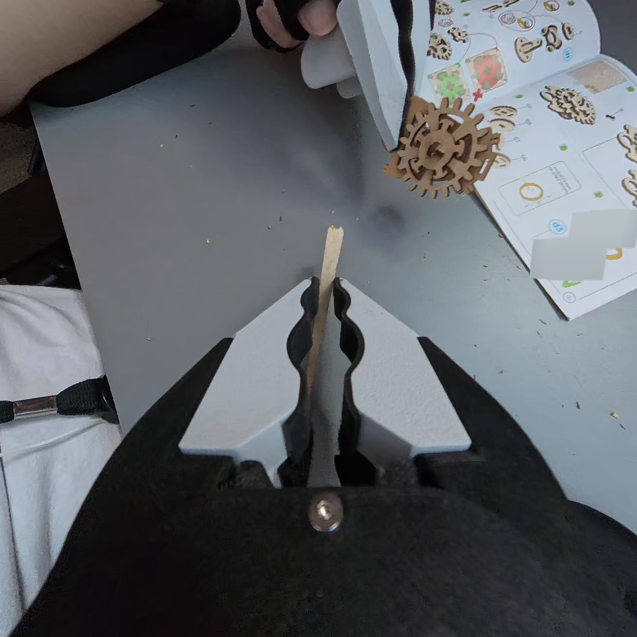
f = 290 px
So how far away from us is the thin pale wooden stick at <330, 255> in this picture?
From the viewpoint of this photo, the thin pale wooden stick at <330, 255> is 15.3cm away.

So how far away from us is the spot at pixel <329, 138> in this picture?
From the viewpoint of this photo, the spot at pixel <329, 138> is 20.2cm away.

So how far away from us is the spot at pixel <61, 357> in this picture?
From the viewpoint of this photo, the spot at pixel <61, 357> is 18.1cm away.

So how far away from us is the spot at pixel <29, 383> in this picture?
From the viewpoint of this photo, the spot at pixel <29, 383> is 16.5cm away.

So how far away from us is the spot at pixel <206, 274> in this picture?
From the viewpoint of this photo, the spot at pixel <206, 274> is 18.5cm away.

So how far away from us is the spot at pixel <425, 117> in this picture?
From the viewpoint of this photo, the spot at pixel <425, 117> is 13.5cm away.

